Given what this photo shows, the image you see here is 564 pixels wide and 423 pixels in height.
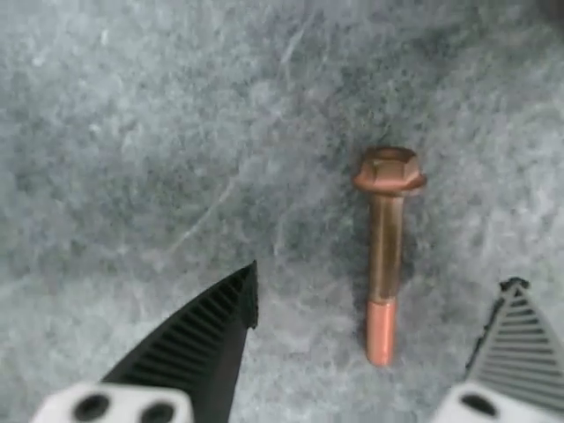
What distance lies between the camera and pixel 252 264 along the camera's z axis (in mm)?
129

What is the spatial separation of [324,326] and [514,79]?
3.79 inches

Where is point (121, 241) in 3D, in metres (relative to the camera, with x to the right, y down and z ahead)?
(-0.054, 0.010, 0.133)

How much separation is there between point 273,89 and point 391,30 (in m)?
0.036

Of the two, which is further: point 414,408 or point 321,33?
point 414,408

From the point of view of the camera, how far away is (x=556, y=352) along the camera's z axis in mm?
83

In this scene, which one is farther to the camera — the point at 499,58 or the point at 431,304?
the point at 431,304

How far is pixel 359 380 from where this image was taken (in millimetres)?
147

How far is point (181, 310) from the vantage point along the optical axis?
102mm

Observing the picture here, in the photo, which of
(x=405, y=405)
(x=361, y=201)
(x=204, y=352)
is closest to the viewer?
(x=204, y=352)

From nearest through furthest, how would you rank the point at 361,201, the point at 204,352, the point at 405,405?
the point at 204,352 < the point at 361,201 < the point at 405,405

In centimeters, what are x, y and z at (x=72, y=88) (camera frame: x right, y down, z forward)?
(-6.2, -3.6, 11.8)

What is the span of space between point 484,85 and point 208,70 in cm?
7.8

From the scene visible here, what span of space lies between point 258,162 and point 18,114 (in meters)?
0.074

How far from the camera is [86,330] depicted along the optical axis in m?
0.146

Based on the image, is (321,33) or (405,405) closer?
(321,33)

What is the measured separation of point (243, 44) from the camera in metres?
0.112

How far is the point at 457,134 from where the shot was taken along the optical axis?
117 mm

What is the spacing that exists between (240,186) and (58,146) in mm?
57

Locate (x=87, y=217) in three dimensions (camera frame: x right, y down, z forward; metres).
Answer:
(-0.064, 0.002, 0.131)

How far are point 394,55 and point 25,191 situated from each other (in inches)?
4.78

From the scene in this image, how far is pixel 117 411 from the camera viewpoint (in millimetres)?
70

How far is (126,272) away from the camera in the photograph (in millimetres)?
137
